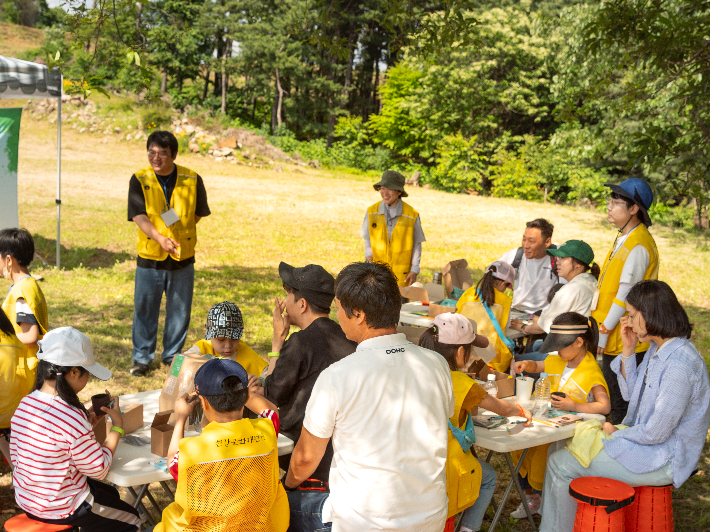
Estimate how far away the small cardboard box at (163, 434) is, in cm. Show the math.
Edges: (170, 411), (160, 456)
Actual span ≈ 21.3 cm
Apparent span = √((170 − 160)² + (456 − 411)²) = 46 px
Focal length ≈ 810 px
Depth = focal length × actual span ÷ apparent span = 810 × 21.3 ÷ 46 = 375.1 cm
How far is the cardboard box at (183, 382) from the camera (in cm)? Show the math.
Edges: (194, 353), (161, 411)
Actual span ≈ 31.4 cm
Apparent span = √((194 − 161)² + (411 − 353)²) = 67 px
Depth = focal length × actual span ÷ apparent span = 810 × 31.4 ÷ 67 = 379.6 cm
